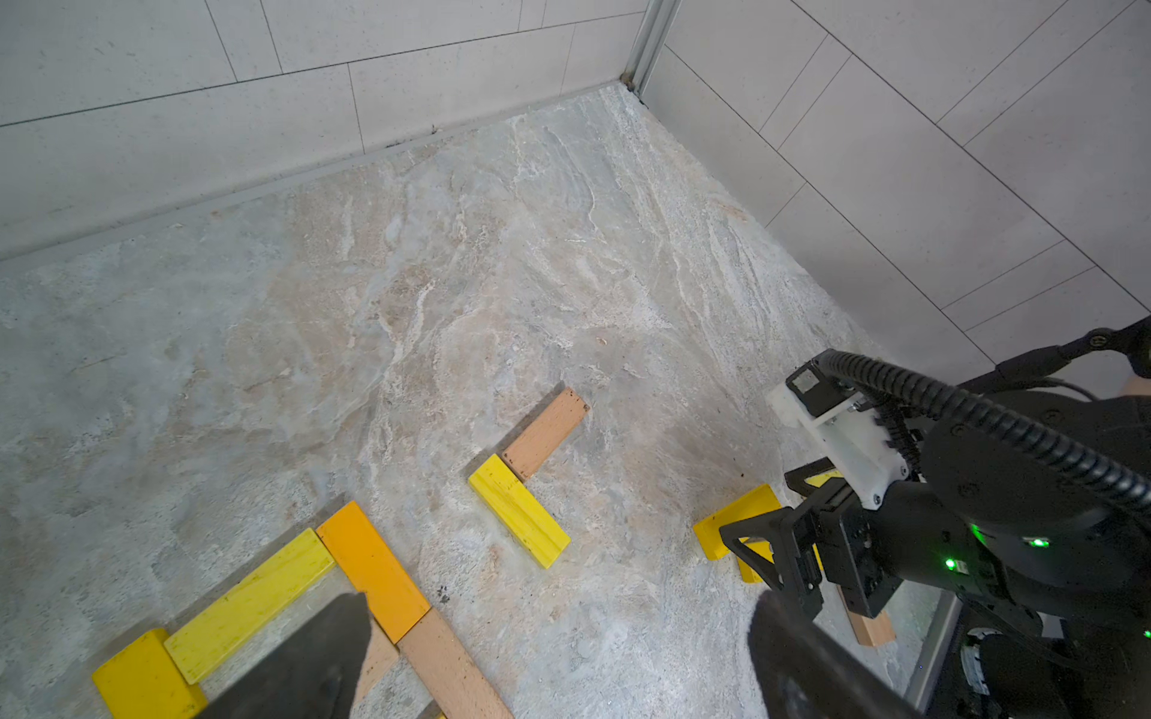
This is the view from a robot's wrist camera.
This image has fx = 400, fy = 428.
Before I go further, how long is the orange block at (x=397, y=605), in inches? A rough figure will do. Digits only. 3
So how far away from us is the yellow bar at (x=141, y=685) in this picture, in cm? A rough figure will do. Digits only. 22
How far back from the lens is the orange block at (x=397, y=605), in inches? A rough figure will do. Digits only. 10
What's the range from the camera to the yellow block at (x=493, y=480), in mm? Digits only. 318
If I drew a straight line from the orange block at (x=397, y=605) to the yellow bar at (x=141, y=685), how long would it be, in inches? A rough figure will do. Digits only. 5
